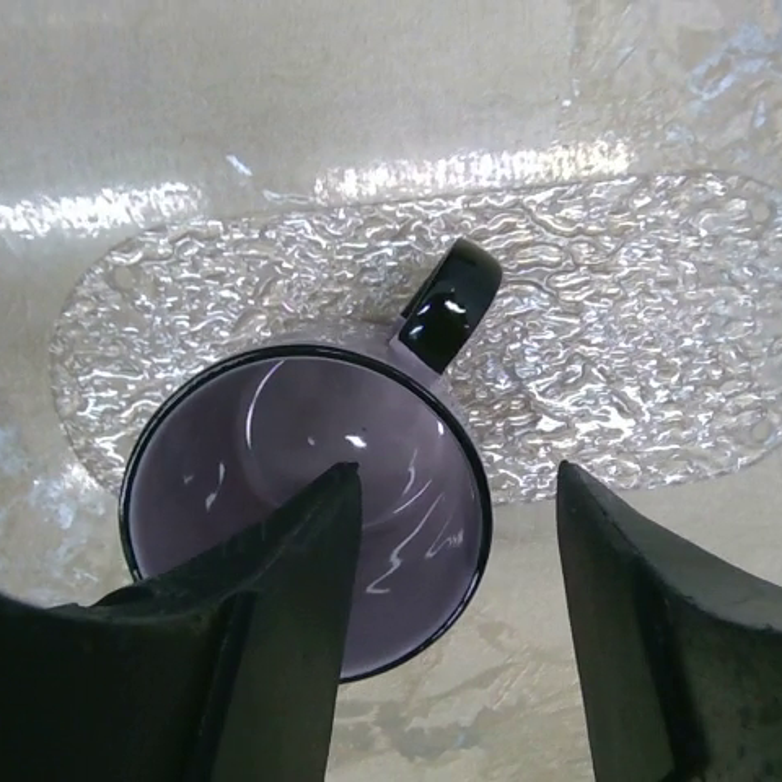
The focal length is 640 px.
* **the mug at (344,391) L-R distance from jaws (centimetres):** 4.1 left
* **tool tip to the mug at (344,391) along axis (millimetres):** 66
